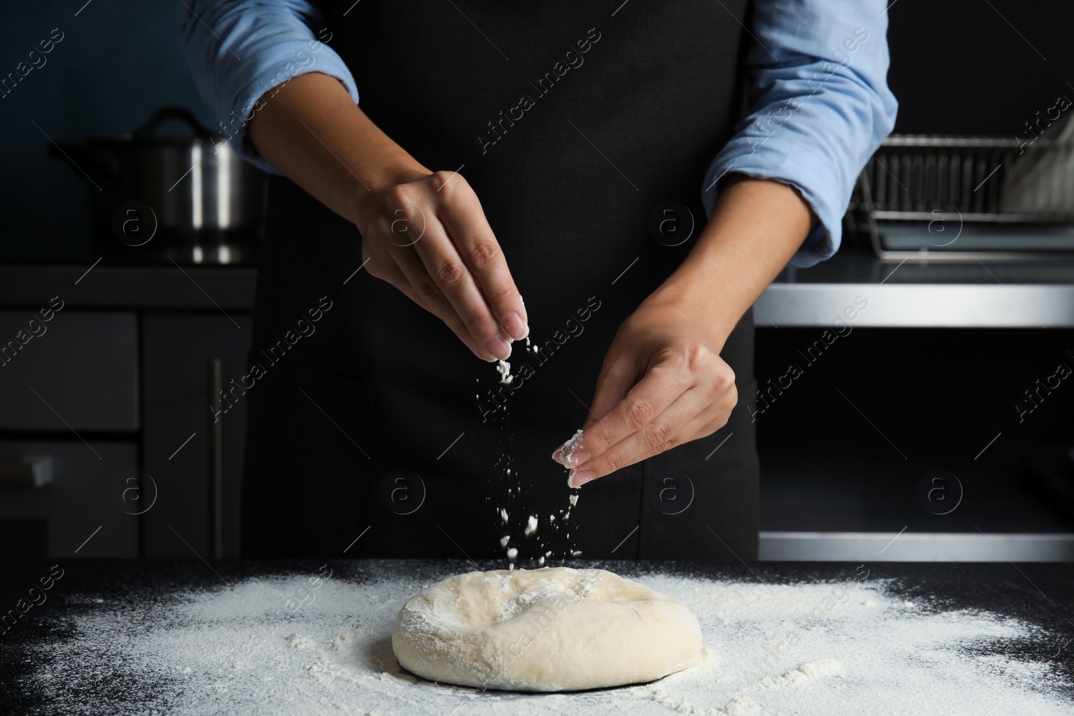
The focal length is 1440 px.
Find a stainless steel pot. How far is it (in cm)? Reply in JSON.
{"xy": [171, 194], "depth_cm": 184.4}
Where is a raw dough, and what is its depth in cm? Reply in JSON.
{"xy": [545, 631], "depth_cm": 97.7}
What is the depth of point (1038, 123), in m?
2.055
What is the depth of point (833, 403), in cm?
198.0
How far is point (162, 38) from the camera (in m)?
2.153
